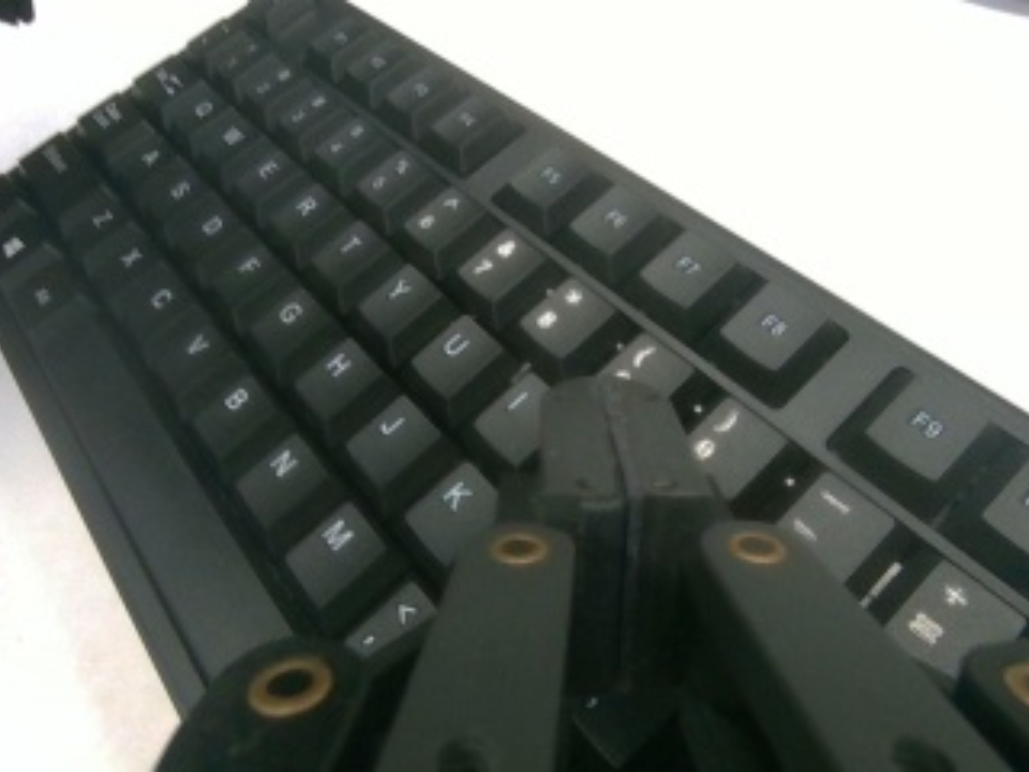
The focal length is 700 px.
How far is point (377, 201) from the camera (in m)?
0.15
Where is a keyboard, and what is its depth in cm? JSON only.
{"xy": [303, 265], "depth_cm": 15.3}
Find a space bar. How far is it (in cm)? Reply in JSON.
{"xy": [226, 619], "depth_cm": 11.5}
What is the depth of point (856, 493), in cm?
10.2
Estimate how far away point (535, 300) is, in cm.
13.5
